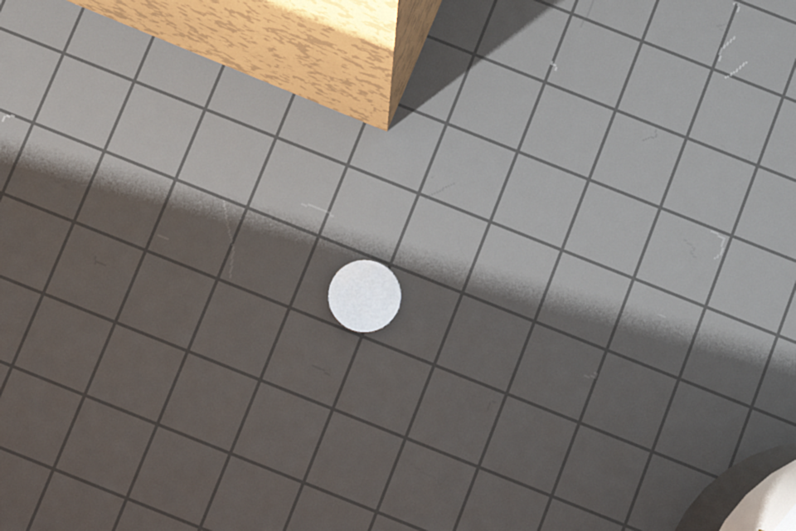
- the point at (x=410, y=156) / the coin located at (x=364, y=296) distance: 40mm
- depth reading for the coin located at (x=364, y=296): 367mm
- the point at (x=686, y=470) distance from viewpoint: 366mm
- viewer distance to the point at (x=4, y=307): 367mm
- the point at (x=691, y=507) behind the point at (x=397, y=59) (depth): 50mm
